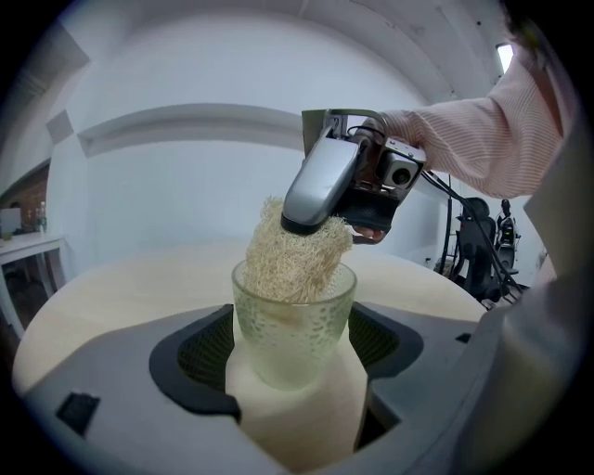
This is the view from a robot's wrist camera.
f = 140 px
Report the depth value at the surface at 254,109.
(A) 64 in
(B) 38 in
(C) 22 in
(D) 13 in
(C)
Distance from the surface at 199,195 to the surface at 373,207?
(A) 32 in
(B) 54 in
(A)
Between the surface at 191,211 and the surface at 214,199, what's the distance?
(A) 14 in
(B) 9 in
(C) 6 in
(C)
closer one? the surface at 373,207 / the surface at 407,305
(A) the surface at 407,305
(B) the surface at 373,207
(B)
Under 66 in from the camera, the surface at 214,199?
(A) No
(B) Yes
(B)
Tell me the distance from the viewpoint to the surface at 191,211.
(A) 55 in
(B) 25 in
(B)
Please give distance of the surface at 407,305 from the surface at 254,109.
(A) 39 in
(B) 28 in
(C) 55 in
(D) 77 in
(A)
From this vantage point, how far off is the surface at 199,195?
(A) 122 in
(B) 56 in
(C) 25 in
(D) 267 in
(C)
